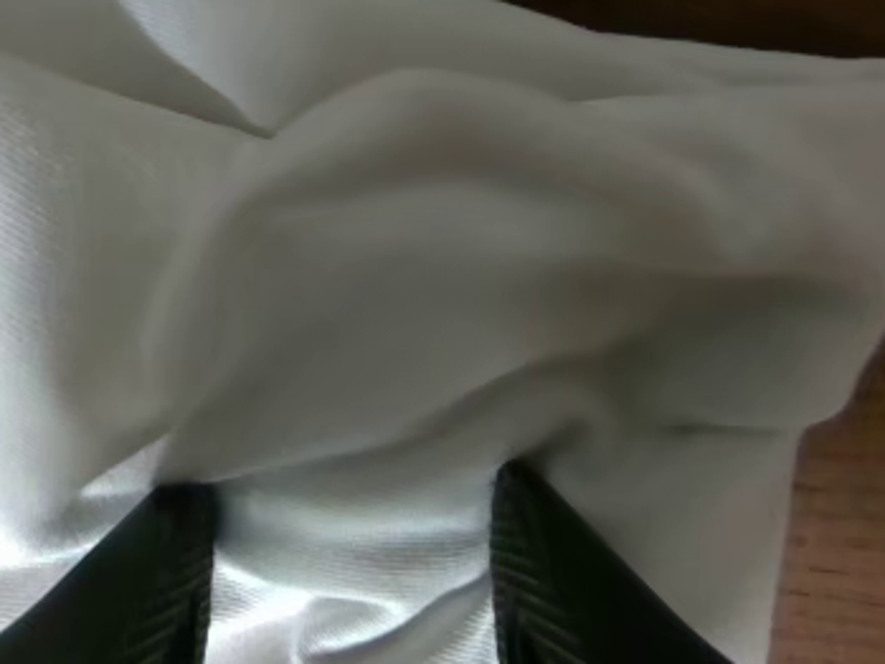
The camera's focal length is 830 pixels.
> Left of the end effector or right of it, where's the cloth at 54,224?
left
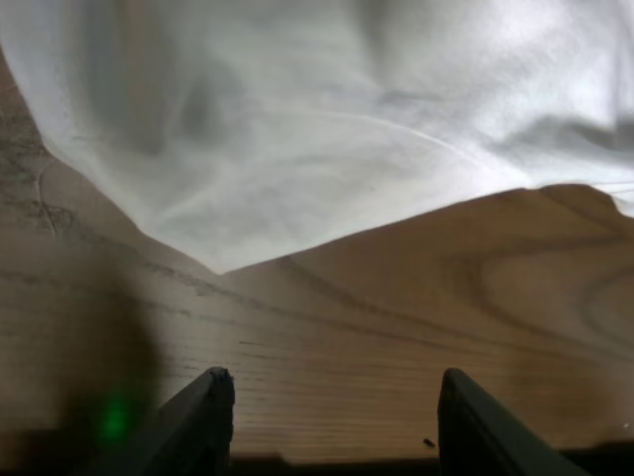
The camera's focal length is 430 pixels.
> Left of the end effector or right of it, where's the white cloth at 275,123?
left
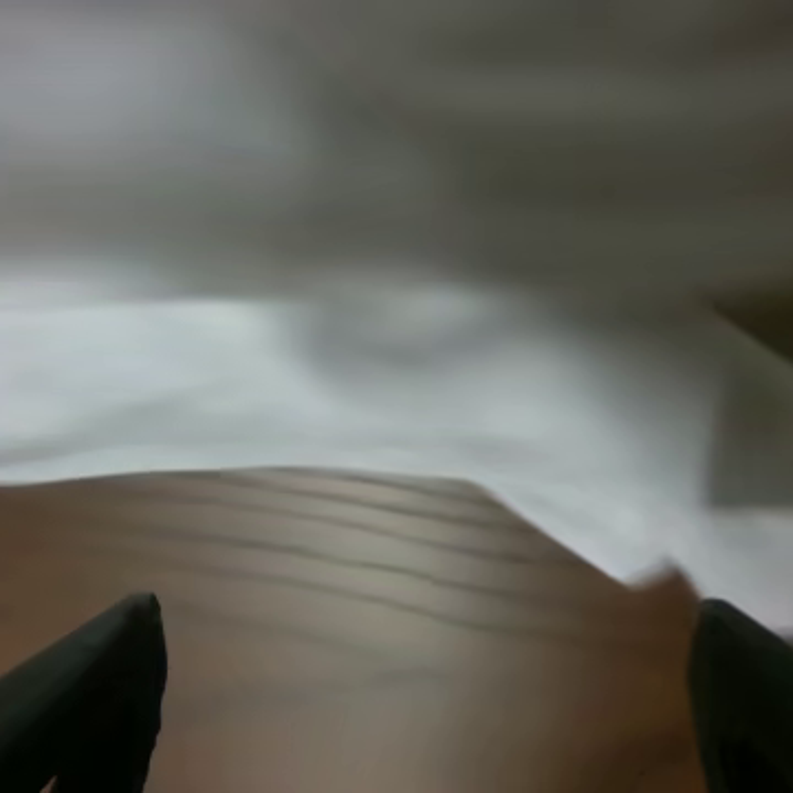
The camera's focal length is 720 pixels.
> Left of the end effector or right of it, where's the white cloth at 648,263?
right
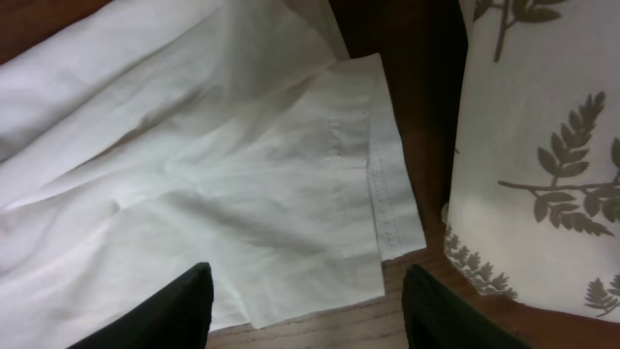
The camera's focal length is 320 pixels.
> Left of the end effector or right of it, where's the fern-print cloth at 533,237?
right
